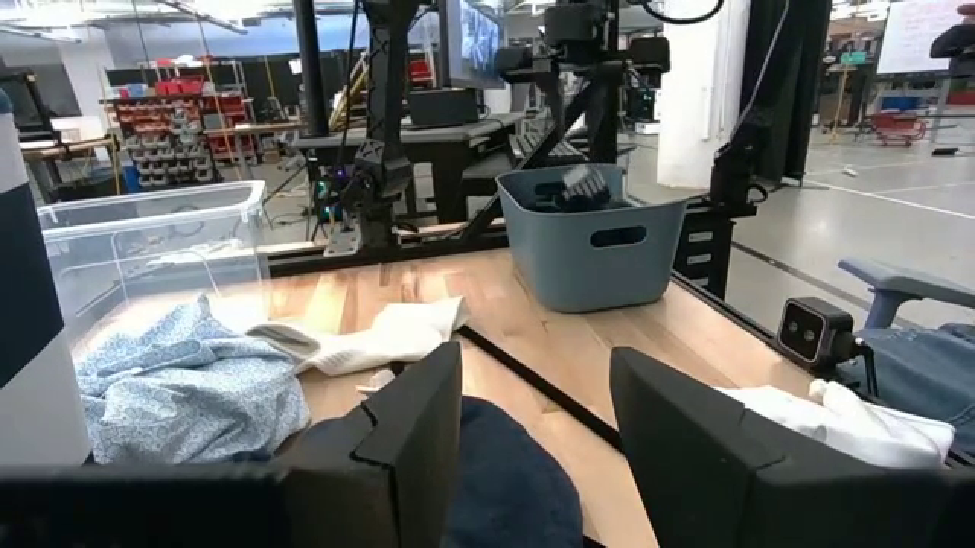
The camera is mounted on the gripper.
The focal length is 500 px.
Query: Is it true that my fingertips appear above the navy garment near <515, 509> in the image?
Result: Yes.
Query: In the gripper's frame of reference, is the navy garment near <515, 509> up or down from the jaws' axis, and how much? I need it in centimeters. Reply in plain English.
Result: The up/down offset of the navy garment near <515, 509> from the tool axis, in the gripper frame, is 19.3 cm down.
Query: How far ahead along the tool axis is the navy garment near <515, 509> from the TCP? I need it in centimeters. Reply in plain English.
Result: Along where the gripper points, the separation between its tips and the navy garment near <515, 509> is 15.1 cm.
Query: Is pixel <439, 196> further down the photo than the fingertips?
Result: No.
